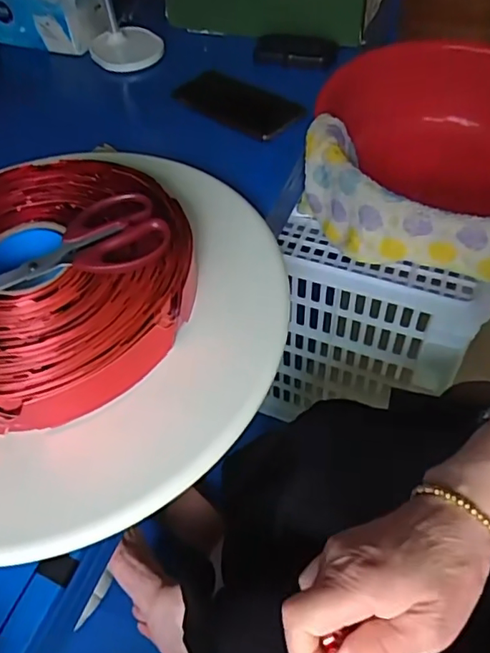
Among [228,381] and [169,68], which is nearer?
[228,381]

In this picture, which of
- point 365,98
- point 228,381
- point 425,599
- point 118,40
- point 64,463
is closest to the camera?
point 425,599

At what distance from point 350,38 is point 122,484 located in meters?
0.786

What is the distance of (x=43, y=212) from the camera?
1.510 feet

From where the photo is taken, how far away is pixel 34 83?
0.863 m

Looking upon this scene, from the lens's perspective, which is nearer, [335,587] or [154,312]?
[335,587]

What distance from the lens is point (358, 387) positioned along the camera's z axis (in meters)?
0.834

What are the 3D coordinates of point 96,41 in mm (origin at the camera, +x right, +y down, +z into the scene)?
(-228, -438, 781)

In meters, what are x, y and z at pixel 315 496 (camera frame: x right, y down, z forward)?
(0.062, 0.150, 0.494)

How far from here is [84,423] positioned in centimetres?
37.9

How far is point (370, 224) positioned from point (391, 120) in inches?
9.82

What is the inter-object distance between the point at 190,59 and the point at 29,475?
609mm

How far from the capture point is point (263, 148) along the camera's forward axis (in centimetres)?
59.8

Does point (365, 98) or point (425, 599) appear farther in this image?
point (365, 98)

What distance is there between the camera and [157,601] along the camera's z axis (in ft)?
2.303

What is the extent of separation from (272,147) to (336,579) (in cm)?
45.3

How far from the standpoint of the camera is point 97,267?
405mm

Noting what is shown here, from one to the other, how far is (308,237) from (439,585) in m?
0.470

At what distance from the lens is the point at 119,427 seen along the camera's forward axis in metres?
0.377

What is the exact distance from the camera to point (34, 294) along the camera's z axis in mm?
399

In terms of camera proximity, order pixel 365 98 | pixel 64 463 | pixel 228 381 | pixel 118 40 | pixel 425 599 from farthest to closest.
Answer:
pixel 118 40
pixel 365 98
pixel 228 381
pixel 64 463
pixel 425 599

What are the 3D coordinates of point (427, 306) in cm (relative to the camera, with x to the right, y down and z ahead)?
(20.2, -2.3, 61.0)

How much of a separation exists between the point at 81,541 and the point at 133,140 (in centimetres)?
52.6
